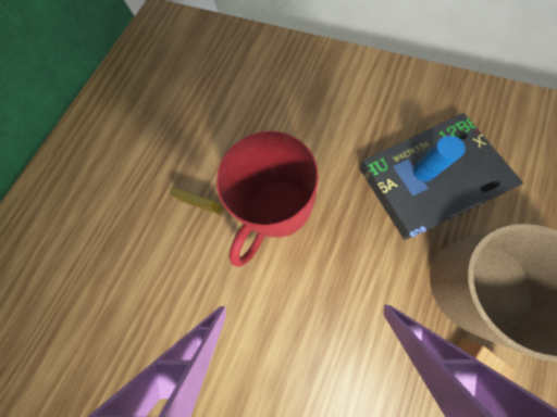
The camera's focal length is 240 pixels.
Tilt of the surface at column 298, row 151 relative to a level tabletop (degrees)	89
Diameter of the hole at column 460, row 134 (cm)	1.4
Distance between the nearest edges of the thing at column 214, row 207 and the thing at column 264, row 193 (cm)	3.5
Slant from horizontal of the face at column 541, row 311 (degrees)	87
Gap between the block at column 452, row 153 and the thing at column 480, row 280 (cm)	2.5
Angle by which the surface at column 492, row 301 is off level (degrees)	0
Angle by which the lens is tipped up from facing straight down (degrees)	17
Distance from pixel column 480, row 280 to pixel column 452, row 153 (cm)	15.4
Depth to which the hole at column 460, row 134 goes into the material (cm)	0.9
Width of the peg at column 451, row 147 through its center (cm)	2.5
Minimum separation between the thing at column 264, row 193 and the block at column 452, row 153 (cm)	7.9
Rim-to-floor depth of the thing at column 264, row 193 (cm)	10.8
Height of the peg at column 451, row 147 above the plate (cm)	5.9
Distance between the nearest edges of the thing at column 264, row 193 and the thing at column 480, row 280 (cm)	14.8
